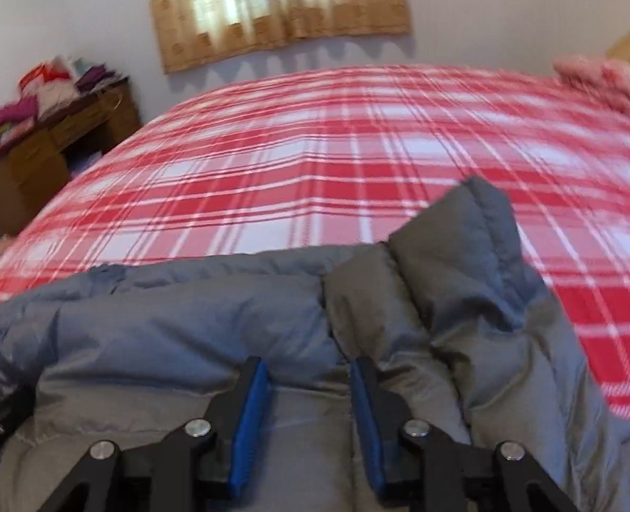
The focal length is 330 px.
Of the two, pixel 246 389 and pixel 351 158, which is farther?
pixel 351 158

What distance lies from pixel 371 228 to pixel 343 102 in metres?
0.421

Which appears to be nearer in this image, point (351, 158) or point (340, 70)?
point (351, 158)

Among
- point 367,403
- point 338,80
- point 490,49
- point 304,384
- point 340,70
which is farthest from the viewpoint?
point 490,49

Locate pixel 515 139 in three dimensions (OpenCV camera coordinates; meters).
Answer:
(0.271, -0.164, 0.356)

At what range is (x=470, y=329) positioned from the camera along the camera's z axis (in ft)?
0.377

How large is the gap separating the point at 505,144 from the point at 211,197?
36.3 centimetres

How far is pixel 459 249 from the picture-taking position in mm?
127

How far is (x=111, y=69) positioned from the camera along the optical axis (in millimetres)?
1716

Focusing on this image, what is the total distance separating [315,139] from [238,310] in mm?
332

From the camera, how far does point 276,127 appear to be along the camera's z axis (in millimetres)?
485

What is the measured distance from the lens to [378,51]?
5.408 ft

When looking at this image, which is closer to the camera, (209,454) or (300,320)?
(209,454)

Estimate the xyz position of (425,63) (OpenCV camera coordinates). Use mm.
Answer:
(675, -1196, 1640)

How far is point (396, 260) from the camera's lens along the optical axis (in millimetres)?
141

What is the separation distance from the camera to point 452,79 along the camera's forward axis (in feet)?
2.281

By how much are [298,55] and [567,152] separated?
183.4 cm

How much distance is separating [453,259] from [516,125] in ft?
1.393

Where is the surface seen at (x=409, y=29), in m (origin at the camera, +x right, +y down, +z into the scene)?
(0.551, -1.342, 1.489)

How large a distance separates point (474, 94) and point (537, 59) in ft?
5.471

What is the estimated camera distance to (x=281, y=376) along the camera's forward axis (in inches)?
4.78

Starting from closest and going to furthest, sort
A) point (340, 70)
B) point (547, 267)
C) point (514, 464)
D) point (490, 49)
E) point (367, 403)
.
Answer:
1. point (514, 464)
2. point (367, 403)
3. point (547, 267)
4. point (340, 70)
5. point (490, 49)

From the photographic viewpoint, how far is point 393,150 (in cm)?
35.2
